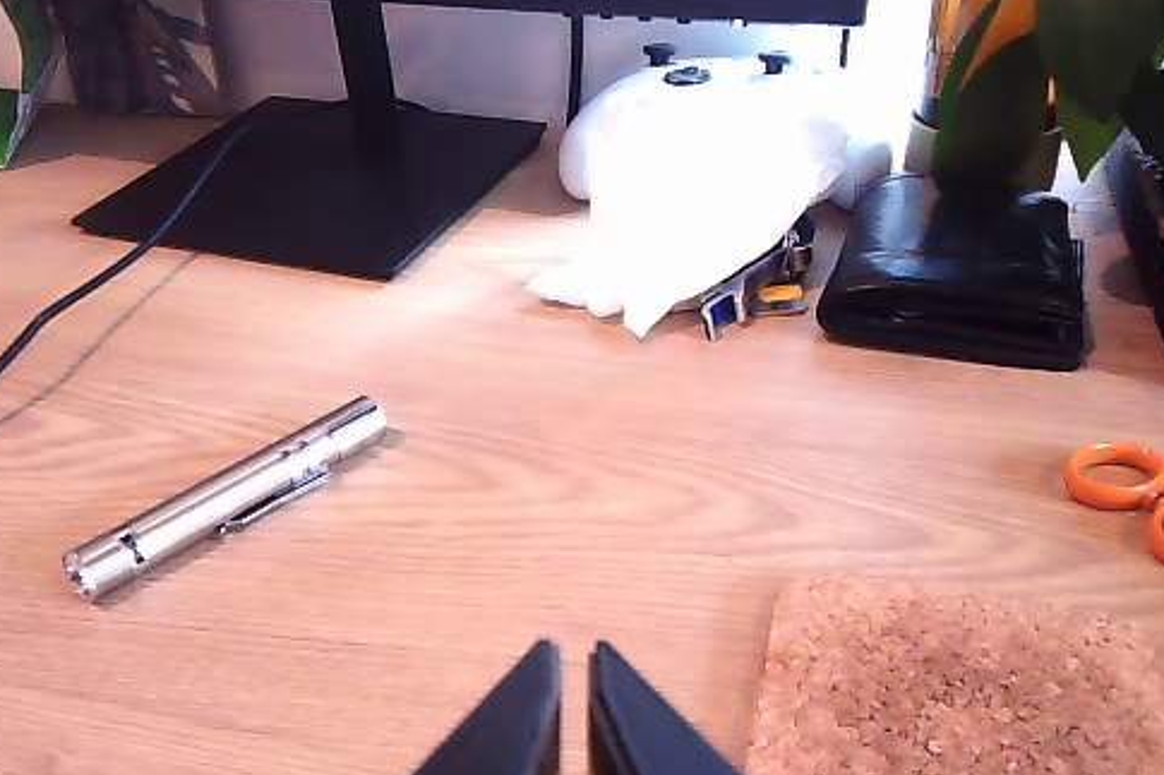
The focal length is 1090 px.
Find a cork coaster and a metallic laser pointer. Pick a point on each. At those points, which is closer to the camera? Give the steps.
Cork coaster: pixel (966, 730), depth ≈ 26.4 cm
Metallic laser pointer: pixel (224, 500), depth ≈ 34.5 cm
Compare the depths: 26.4 < 34.5
Closer: cork coaster
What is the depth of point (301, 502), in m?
0.36
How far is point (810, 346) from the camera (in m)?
0.42
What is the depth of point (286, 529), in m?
0.35
